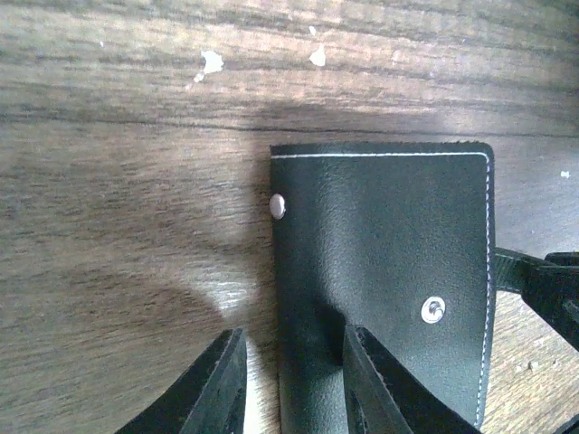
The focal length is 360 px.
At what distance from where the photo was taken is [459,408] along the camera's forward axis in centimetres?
12.3

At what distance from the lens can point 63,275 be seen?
80 mm

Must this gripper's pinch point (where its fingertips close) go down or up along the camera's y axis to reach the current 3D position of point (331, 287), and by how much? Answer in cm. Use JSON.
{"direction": "up", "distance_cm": 1.7}

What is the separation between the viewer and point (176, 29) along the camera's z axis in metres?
0.086

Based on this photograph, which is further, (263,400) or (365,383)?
(263,400)

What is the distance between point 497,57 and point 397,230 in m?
0.101

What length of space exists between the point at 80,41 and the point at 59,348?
0.070m

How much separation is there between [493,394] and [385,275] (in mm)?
128

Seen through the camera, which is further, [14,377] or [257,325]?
[257,325]

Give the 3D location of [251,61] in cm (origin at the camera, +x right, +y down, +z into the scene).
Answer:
(-1.1, -4.3, 9.6)

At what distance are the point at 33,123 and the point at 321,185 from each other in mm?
65

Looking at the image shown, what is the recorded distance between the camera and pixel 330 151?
90 millimetres

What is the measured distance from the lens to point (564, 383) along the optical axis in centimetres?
21.5

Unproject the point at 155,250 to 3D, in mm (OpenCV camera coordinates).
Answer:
(-35, 8, 90)

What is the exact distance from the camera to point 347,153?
92mm

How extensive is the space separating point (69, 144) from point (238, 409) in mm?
74

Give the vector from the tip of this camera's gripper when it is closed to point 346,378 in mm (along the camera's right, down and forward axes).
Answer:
(14, 8, 1)

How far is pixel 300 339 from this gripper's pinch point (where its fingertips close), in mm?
3

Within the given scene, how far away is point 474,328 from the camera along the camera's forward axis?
120 millimetres

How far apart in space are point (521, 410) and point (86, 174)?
236mm

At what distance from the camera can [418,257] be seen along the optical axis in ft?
0.347

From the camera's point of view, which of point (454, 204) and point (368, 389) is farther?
point (454, 204)

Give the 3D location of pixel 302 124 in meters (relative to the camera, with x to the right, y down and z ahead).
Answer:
(0.003, -0.029, 0.106)

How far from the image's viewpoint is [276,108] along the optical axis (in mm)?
101

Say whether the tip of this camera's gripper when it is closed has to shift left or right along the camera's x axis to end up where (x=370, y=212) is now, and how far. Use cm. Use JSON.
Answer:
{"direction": "right", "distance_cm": 2.0}
